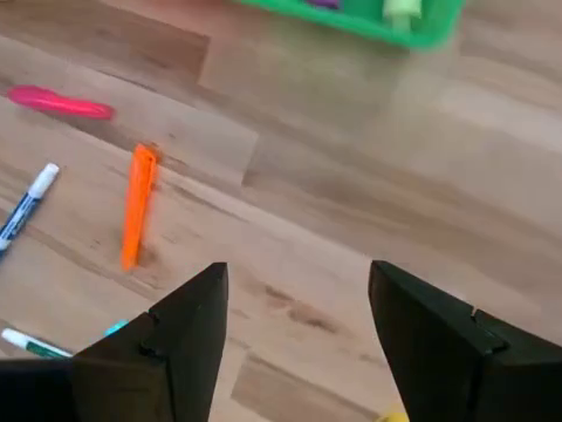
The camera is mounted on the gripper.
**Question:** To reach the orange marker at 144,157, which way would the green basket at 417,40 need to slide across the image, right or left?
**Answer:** Left

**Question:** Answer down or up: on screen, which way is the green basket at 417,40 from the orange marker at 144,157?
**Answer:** Up

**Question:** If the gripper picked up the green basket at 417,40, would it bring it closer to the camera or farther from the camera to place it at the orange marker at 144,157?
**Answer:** Farther

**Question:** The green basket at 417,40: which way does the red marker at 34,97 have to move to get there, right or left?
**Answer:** Right

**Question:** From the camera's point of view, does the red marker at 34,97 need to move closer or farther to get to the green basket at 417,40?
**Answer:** Closer

